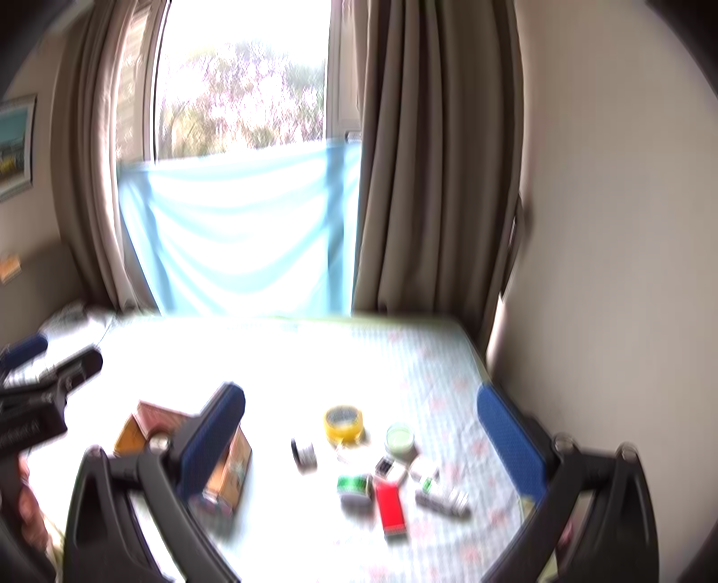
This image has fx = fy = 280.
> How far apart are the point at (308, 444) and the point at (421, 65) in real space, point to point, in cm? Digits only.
99
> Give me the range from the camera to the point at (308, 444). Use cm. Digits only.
50
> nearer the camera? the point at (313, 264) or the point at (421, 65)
point at (421, 65)
